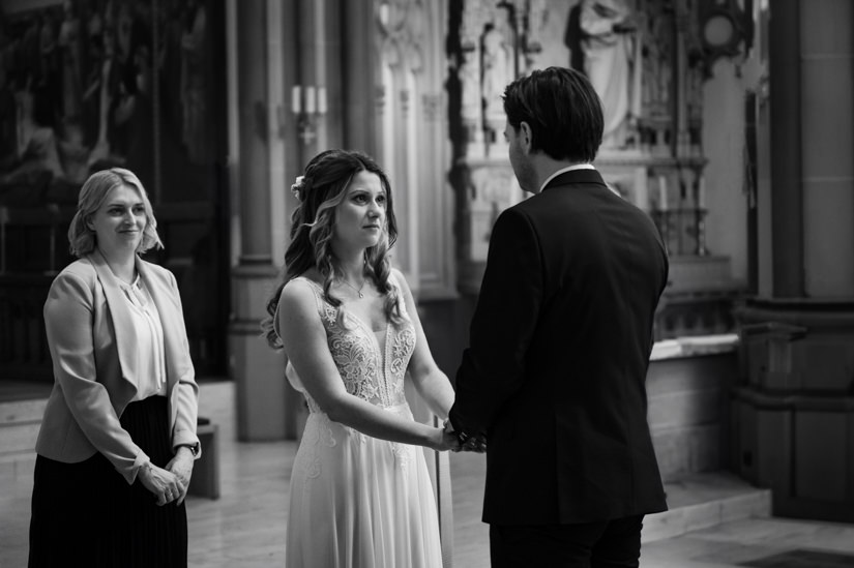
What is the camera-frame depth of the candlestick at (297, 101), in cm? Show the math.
Opposite edges: (296, 85), (296, 114)
Real size across the view: about 24.4 cm
Size in pixels = 114 - 85 = 29 px
Focal length: about 1270 px
Distance = focal length * real size / size in pixels = 1270 * 24.4 / 29 = 1068.6 cm
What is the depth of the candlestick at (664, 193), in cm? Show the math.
Opposite edges: (662, 175), (663, 211)
Real size across the view: about 39.8 cm
Size in pixels = sqrt((663 - 662)^2 + (211 - 175)^2) = 36 px
Distance = focal length * real size / size in pixels = 1270 * 39.8 / 36 = 1404.1 cm
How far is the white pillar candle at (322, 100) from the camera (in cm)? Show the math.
Opposite edges: (322, 86), (322, 114)
Real size across the view: about 23.3 cm
Size in pixels = 114 - 86 = 28 px
Distance = focal length * real size / size in pixels = 1270 * 23.3 / 28 = 1056.8 cm
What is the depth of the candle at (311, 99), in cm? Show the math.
Opposite edges: (311, 85), (311, 114)
Real size across the view: about 23.7 cm
Size in pixels = 114 - 85 = 29 px
Distance = focal length * real size / size in pixels = 1270 * 23.7 / 29 = 1037.9 cm
